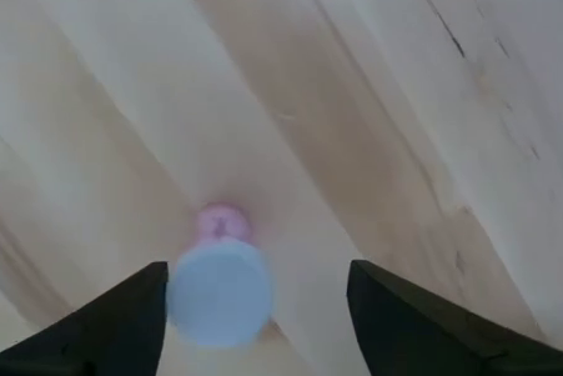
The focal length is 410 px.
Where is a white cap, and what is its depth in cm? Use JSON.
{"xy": [217, 289], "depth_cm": 9.7}
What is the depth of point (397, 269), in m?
0.15
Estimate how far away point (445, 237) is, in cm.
15.1
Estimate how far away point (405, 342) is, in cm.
7.8
